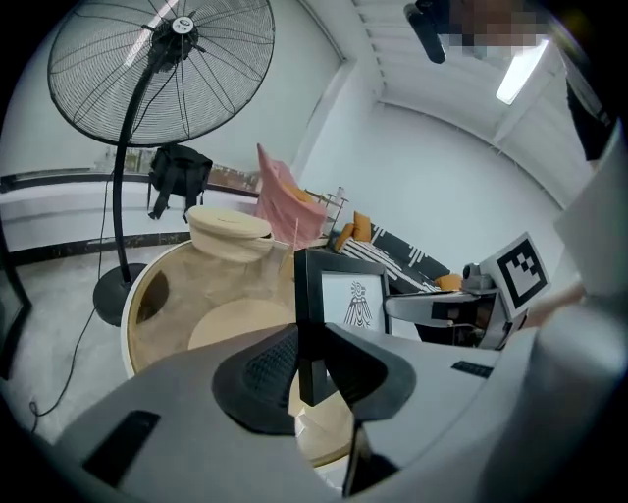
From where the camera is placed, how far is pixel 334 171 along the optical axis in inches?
80.65

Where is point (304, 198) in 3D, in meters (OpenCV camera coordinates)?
(-0.055, -0.388, 1.047)

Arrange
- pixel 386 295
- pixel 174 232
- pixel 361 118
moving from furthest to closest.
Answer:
1. pixel 361 118
2. pixel 174 232
3. pixel 386 295

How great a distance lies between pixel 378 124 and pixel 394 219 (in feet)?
5.549

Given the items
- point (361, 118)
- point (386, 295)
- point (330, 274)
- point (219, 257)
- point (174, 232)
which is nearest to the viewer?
point (330, 274)

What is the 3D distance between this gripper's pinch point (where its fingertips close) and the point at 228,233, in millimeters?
279

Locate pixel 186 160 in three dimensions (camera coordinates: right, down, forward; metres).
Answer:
(-0.808, -0.590, 0.695)

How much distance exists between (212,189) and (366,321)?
1.588m

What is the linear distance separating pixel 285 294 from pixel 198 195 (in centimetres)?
94.5

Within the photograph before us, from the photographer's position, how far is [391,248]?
210.9 cm

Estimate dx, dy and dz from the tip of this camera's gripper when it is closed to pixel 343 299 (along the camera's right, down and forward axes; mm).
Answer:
(21, -10, 19)

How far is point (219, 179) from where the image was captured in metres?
1.235

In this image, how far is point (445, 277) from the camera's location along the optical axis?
1.599 m

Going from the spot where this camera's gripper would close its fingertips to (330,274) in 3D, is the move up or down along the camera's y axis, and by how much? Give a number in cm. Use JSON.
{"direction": "up", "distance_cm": 3.5}

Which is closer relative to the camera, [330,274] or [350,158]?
[330,274]

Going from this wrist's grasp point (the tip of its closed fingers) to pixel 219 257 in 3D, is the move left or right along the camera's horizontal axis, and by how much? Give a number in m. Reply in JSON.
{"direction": "left", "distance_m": 0.227}

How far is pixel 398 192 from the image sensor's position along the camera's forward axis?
201.4 centimetres

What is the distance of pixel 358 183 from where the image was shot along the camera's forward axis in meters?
2.277

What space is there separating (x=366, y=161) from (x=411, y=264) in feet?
5.888

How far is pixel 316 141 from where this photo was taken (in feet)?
4.797

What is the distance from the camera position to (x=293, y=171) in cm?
163.6

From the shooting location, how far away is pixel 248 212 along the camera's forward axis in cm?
133.7

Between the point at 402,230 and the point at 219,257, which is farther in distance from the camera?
the point at 402,230

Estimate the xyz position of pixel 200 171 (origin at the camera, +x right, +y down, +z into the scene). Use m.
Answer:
(-0.772, -0.558, 0.810)

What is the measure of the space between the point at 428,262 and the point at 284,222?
6.887 feet

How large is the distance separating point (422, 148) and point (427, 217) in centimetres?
110.3

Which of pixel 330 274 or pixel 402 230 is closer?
pixel 330 274
